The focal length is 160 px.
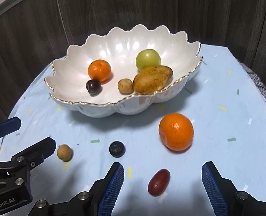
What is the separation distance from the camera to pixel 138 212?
14.0cm

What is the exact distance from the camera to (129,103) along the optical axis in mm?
174

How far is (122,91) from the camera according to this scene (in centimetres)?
26.0

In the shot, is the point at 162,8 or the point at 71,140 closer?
the point at 71,140

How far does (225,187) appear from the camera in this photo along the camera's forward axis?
0.226ft

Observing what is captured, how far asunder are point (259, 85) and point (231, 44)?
0.189m

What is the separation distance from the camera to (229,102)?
0.223 meters

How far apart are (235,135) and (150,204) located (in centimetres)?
14.4

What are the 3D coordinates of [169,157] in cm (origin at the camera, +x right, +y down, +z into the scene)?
(4.4, 6.1, 18.0)

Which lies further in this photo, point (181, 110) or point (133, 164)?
point (181, 110)

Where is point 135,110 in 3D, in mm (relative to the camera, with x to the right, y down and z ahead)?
(4, 3, 193)

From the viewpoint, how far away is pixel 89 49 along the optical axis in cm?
35.2

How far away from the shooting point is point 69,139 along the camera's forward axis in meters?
0.230

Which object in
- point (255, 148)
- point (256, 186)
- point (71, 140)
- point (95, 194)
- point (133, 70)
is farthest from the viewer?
point (133, 70)

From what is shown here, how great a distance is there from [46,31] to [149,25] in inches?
15.19

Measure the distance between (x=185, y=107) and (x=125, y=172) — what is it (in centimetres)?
13.3

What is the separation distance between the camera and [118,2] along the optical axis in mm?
461

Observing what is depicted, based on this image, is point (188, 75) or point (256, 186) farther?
point (188, 75)

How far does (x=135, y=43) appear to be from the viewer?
36.2 centimetres

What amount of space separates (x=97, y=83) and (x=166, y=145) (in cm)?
16.7

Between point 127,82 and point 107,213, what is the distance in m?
0.210

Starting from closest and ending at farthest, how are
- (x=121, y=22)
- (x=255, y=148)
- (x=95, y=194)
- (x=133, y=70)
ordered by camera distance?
(x=95, y=194) → (x=255, y=148) → (x=133, y=70) → (x=121, y=22)

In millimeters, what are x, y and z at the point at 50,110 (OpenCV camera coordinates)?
(-170, 1, 288)
